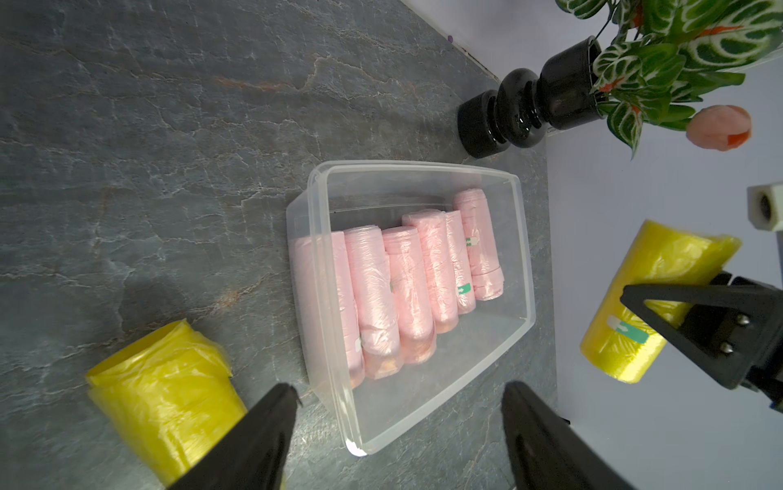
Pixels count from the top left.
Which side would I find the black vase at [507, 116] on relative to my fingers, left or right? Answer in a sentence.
Relative to the end effector, the black vase at [507, 116] falls on the right.
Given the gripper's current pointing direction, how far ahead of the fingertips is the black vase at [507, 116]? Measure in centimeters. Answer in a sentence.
In the gripper's forward direction, the gap from the tips to the black vase at [507, 116] measures 35.5 cm.
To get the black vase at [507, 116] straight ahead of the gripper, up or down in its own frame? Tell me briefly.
You'd move up.
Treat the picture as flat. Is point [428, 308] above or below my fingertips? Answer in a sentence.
Point [428, 308] appears above the fingertips in the picture.
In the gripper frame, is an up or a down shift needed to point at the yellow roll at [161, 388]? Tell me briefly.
Move the gripper down.
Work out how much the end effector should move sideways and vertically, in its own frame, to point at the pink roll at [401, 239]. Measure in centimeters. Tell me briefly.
Move the gripper 0.7 cm right and 3.6 cm down.
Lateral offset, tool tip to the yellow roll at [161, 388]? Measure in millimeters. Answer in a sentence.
In the left-right direction, the yellow roll at [161, 388] is displaced from the claw by 132 mm left.
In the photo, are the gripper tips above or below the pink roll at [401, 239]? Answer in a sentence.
In the photo, the gripper tips are below the pink roll at [401, 239].
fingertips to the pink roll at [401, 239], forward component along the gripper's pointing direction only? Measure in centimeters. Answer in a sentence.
Only counting the approach direction, the pink roll at [401, 239] is forward of the fingertip plane by 18.9 cm.
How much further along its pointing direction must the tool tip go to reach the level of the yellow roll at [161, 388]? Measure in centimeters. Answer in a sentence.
The fingertips would draw level with the yellow roll at [161, 388] after a forward move of 4.2 cm.
